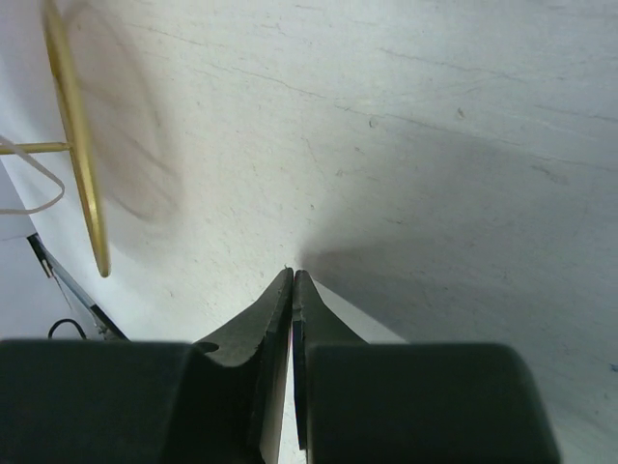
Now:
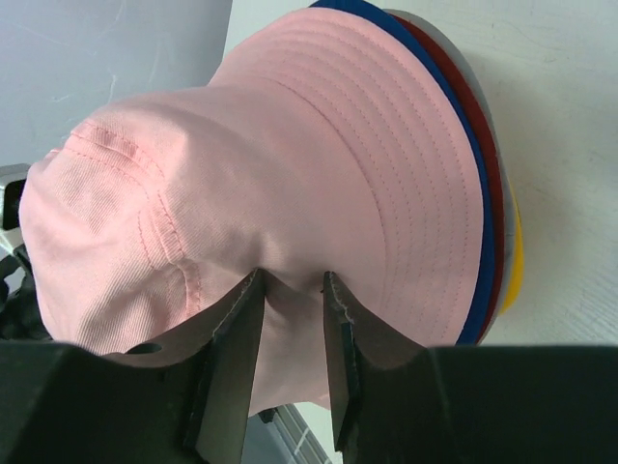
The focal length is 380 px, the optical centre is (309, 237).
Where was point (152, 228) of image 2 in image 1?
out of view
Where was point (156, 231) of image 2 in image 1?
out of view
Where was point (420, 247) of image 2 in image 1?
out of view
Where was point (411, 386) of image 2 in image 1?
on the gripper
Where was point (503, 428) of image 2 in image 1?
on the gripper
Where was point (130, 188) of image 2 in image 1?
out of view
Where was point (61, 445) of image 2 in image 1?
on the gripper
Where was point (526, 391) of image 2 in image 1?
on the gripper
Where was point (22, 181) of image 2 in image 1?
out of view
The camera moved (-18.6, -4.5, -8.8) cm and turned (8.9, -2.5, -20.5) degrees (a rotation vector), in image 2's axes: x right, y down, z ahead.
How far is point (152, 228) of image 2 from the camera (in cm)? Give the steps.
Match in image 1: out of view, so can't triangulate
Depth by eye ~ 13.7 cm
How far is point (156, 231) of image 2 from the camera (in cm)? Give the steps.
Match in image 1: out of view, so can't triangulate
Depth by eye ~ 13.6 cm
